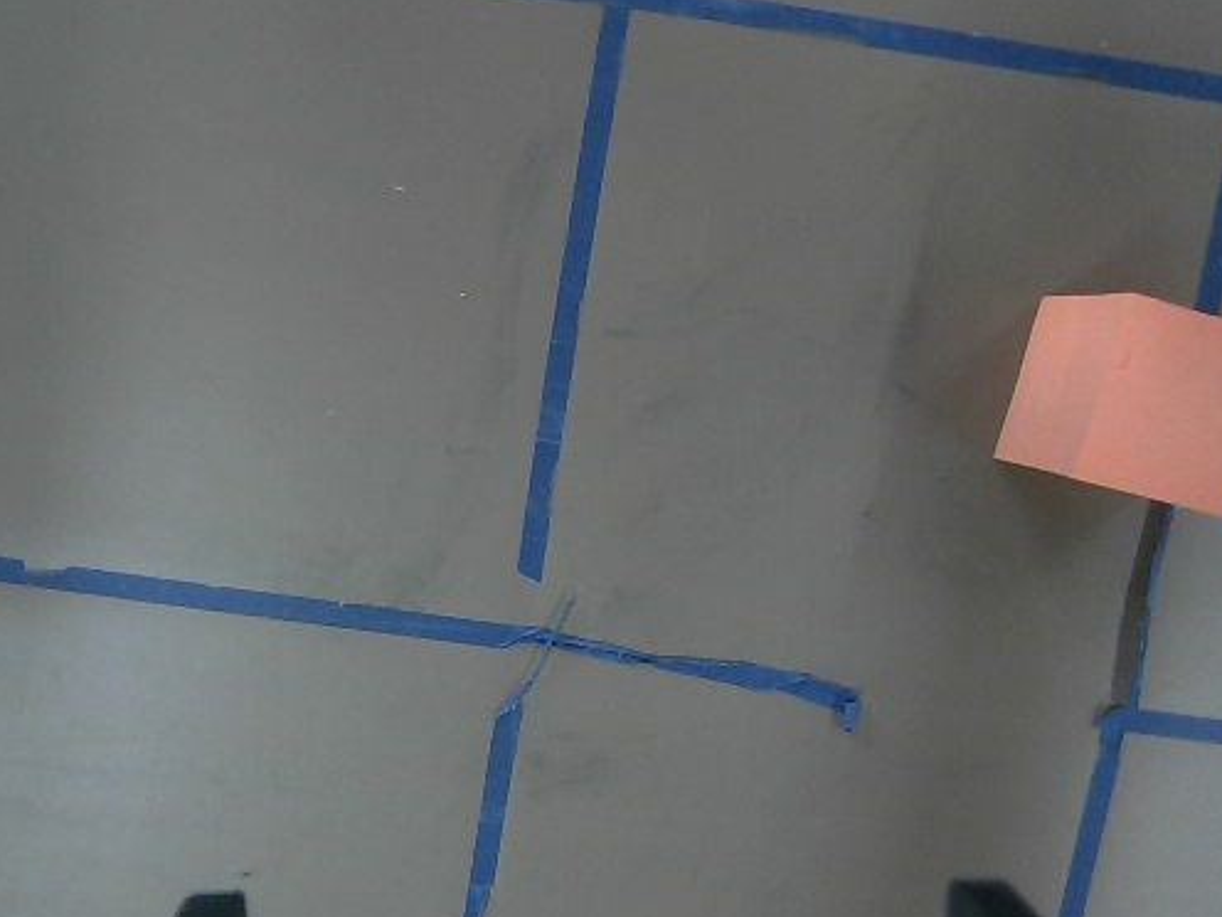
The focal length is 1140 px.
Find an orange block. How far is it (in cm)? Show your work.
Pixel: (1144, 398)
Endpoints: (1119, 488), (1169, 305)
Apparent size = √((1169 - 1119)² + (488 - 305)²) = 190 px
Actual size ≈ 6.1 cm
Depth = focal length · actual size / apparent size = 1140 · 6.1 / 190 = 36.6 cm
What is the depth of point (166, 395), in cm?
42.4
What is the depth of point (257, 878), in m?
0.45
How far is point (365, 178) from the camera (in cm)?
41.4
